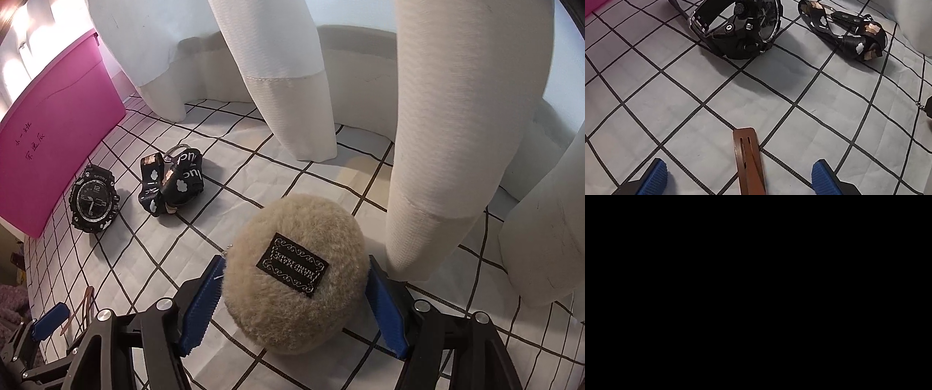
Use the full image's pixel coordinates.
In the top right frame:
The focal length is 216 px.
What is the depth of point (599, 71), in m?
0.158
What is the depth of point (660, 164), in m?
0.109
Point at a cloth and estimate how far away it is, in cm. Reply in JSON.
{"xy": [634, 87], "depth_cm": 14.9}
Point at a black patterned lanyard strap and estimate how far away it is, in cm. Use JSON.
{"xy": [845, 30], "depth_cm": 18.6}
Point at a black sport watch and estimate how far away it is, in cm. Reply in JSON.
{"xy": [740, 17], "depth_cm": 12.8}
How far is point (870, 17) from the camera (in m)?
0.162
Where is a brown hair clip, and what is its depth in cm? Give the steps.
Position in the image: (752, 186)
Opposite edges: (740, 188), (765, 184)
Apparent size = sqrt((765 - 740)^2 + (188 - 184)^2) = 25 px
Real size: about 1.4 cm
Depth = focal length * real size / apparent size = 216 * 1.4 / 25 = 12.1 cm
